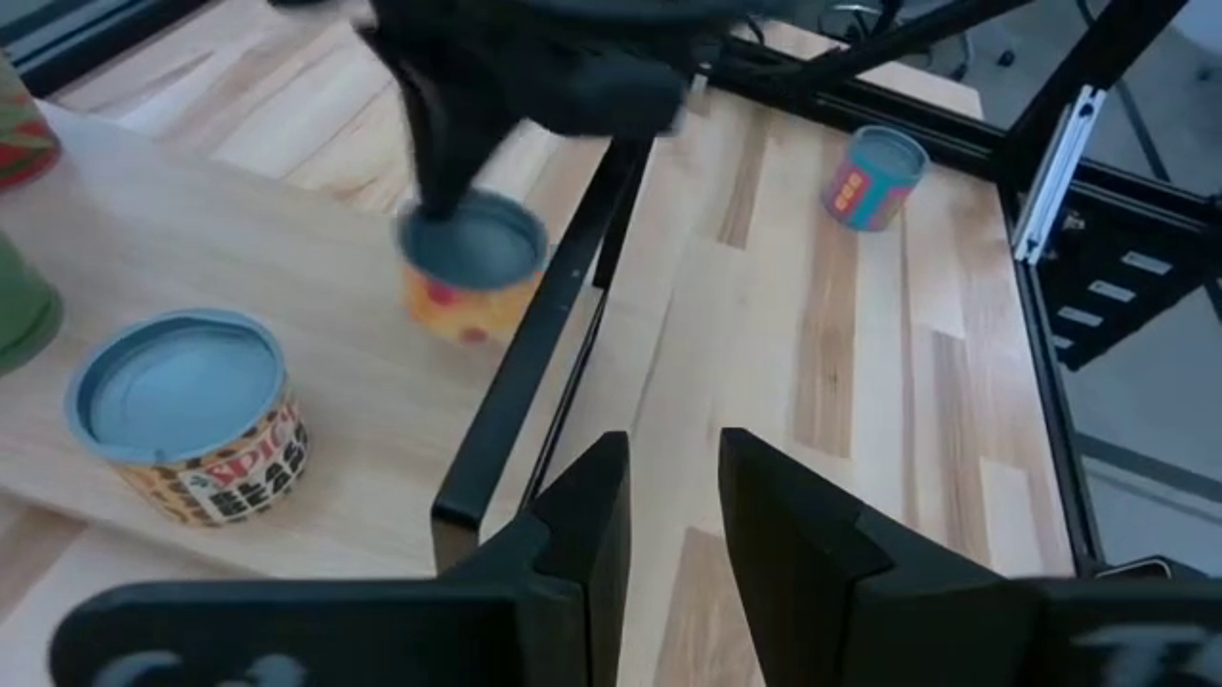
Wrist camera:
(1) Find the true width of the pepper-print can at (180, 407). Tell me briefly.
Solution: roughly 3.2 in
